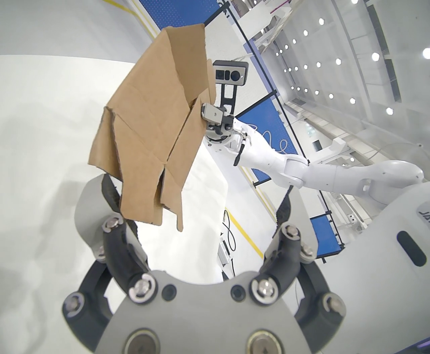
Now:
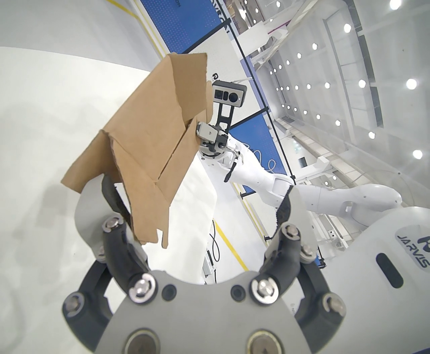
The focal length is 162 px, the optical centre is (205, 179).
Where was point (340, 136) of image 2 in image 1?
[356, 115]
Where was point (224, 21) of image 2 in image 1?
[222, 5]
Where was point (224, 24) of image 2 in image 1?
[223, 9]
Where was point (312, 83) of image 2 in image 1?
[322, 61]
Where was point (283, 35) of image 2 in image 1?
[287, 12]
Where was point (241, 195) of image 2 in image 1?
[254, 184]
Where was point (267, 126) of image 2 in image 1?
[277, 111]
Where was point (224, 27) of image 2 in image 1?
[223, 12]
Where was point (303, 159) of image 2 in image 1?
[317, 142]
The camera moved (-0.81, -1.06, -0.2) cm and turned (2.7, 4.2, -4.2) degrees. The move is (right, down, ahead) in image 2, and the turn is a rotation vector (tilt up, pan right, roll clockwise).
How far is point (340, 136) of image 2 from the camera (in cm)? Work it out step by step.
Same point in image 1: (356, 115)
Lens distortion: too large to triangulate
Depth ≈ 487.8 cm
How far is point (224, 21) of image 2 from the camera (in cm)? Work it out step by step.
Same point in image 1: (222, 5)
Lens distortion: too large to triangulate
Depth ≈ 227.8 cm
